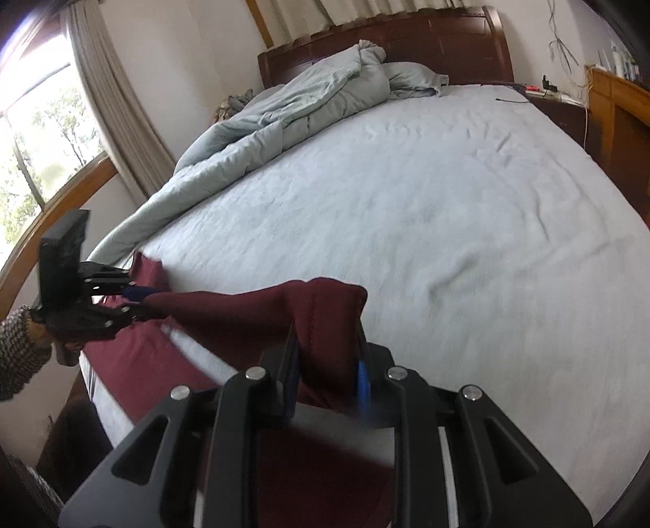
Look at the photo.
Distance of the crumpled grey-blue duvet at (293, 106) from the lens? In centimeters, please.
90.8 centimeters
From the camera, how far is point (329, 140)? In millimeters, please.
842 millimeters
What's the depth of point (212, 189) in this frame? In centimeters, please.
84.7 centimeters
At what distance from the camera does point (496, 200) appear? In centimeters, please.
32.9 centimeters
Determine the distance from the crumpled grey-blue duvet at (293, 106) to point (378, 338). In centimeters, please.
103.7 centimeters
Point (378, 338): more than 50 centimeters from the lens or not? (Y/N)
N
